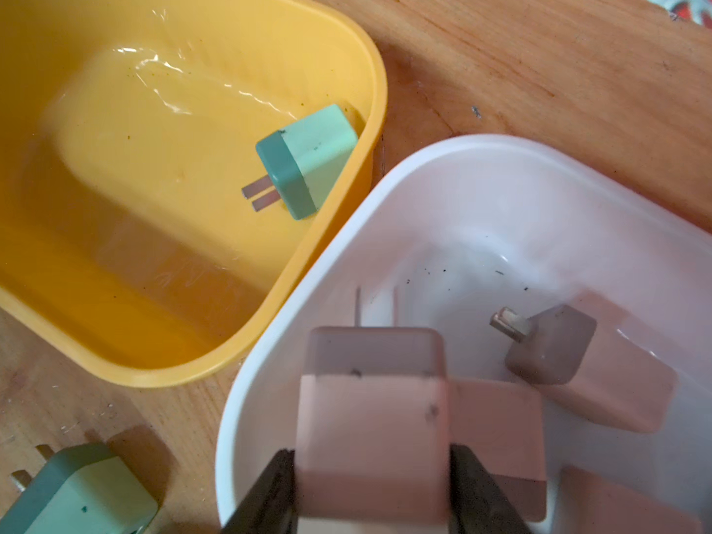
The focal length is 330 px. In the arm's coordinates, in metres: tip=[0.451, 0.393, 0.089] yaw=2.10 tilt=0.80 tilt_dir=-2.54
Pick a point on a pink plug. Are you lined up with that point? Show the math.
Pink plug: pixel (372, 424)
Where the gripper would land if lowered straight down: (373, 465)
Error right in the image ≈ 0.001 m
Error up in the image ≈ 0.012 m
Image right, in the arm's axes = (cos(yaw), sin(yaw)) = (cos(2.10), sin(2.10)) = (-0.505, 0.863)
Image up, in the arm's axes = (-sin(yaw), cos(yaw)) = (-0.863, -0.505)
Move = error right × image right + error up × image up = 0.001 × (-0.505, 0.863) + 0.012 × (-0.863, -0.505) = (-0.011, -0.005) m
Target = tip + move = (0.451, 0.393) + (-0.011, -0.005) = (0.440, 0.388) m
Distance to move = √((-0.011)² + (-0.005)²) = 0.012 m
Lined up (within 0.02 m)? 0.012 < 0.02, so yes
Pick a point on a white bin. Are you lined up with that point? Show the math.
White bin: pixel (421, 219)
Where the gripper would land if lowered straight down: (373, 465)
Error right in the image ≈ 0.020 m
Error up in the image ≈ 0.091 m
Image right, in the arm's axes = (cos(yaw), sin(yaw)) = (cos(2.10), sin(2.10)) = (-0.505, 0.863)
Image up, in the arm's axes = (-sin(yaw), cos(yaw)) = (-0.863, -0.505)
Move = error right × image right + error up × image up = 0.020 × (-0.505, 0.863) + 0.091 × (-0.863, -0.505) = (-0.089, -0.029) m
Target = tip + move = (0.451, 0.393) + (-0.089, -0.029) = (0.362, 0.364) m
Distance to move = √((-0.089)² + (-0.029)²) = 0.094 m
Lined up (within 0.02 m)? 0.094 ≥ 0.02, so no
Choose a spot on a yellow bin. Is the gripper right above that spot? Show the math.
Yellow bin: pixel (115, 194)
Where the gripper would land if lowered straight down: (373, 465)
Error right in the image ≈ -0.168 m
Error up in the image ≈ 0.131 m
Image right, in the arm's axes = (cos(yaw), sin(yaw)) = (cos(2.10), sin(2.10)) = (-0.505, 0.863)
Image up, in the arm's axes = (-sin(yaw), cos(yaw)) = (-0.863, -0.505)
Move = error right × image right + error up × image up = -0.168 × (-0.505, 0.863) + 0.131 × (-0.863, -0.505) = (-0.028, -0.211) m
Target = tip + move = (0.451, 0.393) + (-0.028, -0.211) = (0.423, 0.182) m
Distance to move = √((-0.028)² + (-0.211)²) = 0.213 m
Lined up (within 0.02 m)? 0.213 ≥ 0.02, so no
